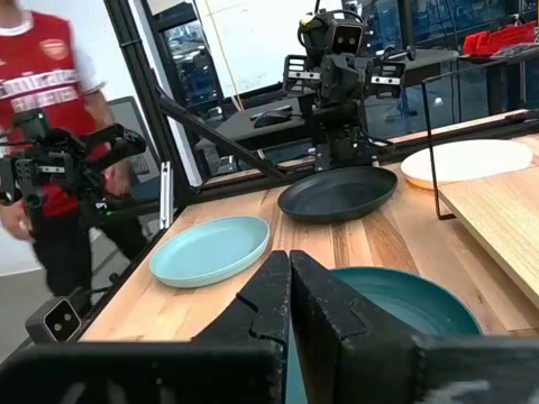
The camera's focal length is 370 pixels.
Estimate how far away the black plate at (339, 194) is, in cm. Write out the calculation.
Actual size ≈ 18.9 cm
Edges: (278, 205), (395, 186)
Size in the image = √((395 − 278)² + (205 − 186)²) = 119 px
Distance from the camera = focal length × actual size / size in the image = 370 × 18.9 / 119 = 58.8 cm
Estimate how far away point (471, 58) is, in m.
2.533
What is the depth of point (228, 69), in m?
3.311
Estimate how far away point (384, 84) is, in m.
0.564
